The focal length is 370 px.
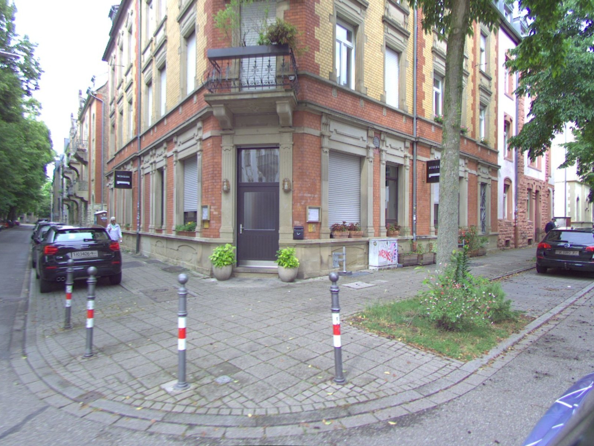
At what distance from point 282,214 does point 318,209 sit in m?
0.99

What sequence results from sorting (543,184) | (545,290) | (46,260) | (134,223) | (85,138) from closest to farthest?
(46,260), (545,290), (134,223), (543,184), (85,138)

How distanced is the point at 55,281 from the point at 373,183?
908cm

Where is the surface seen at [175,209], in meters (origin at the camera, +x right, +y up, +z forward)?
(-4.02, 0.45, 11.94)

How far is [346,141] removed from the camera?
10650 millimetres

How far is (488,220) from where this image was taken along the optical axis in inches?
756

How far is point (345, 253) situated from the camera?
10.1 meters

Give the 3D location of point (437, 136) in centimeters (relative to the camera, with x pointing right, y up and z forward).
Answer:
(533, 319, 1447)

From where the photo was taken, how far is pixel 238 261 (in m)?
9.94

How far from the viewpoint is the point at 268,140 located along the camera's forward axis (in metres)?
9.48

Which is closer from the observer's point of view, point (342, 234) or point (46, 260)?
point (46, 260)

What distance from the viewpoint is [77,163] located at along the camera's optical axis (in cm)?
3679

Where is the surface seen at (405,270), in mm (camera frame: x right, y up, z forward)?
(3177, -1346, 11086)

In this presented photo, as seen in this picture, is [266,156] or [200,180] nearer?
[200,180]

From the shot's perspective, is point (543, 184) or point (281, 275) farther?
point (543, 184)

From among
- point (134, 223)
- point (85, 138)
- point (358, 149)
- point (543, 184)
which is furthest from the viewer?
point (85, 138)

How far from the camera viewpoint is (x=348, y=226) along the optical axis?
10.7 m

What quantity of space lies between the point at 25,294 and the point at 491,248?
19.4 meters

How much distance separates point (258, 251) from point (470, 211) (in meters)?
11.3

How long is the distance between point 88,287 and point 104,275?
0.47 meters

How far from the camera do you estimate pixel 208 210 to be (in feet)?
31.8

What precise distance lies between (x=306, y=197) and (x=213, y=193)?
2469mm

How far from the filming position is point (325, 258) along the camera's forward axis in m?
10.0
